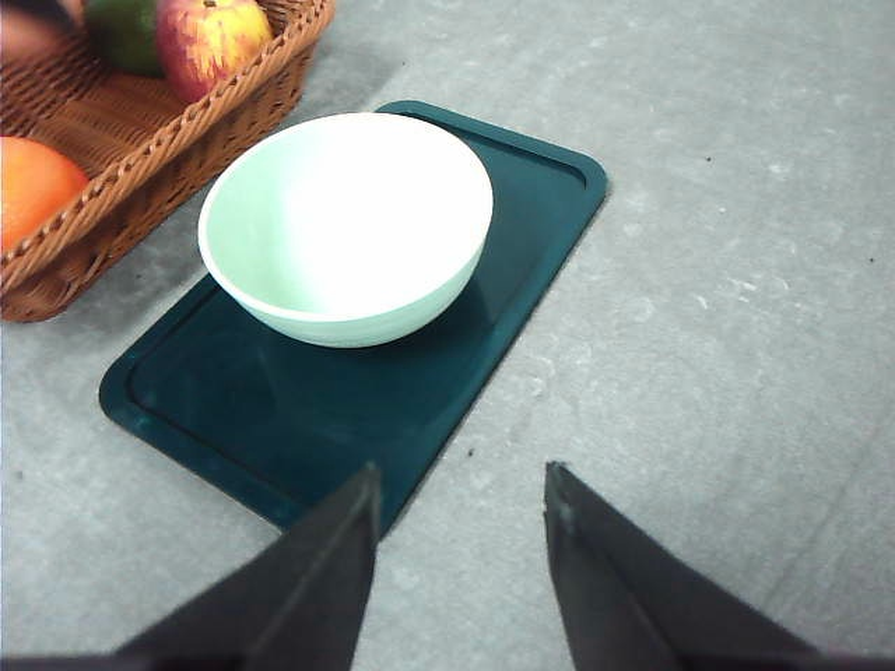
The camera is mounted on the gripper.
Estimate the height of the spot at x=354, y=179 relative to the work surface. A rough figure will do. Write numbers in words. Thirty-nine millimetres
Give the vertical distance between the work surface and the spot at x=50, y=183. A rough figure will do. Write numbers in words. Fifty-nine millimetres
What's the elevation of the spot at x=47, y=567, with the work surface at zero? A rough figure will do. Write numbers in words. Zero millimetres
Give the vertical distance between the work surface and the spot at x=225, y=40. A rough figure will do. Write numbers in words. Seventy millimetres
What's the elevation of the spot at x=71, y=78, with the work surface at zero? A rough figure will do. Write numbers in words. Twenty-two millimetres
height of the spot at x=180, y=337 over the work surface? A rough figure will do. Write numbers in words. Zero millimetres
